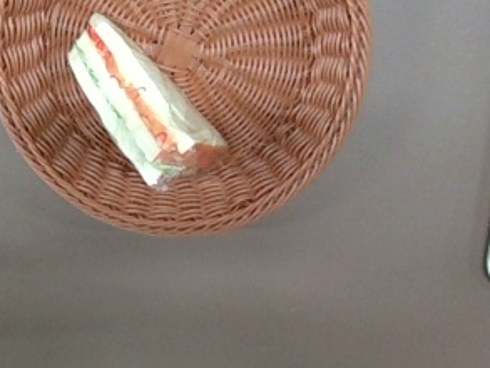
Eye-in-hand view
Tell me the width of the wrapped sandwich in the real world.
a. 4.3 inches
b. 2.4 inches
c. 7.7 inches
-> b
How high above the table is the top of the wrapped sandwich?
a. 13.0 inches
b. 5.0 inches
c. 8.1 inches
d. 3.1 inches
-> b
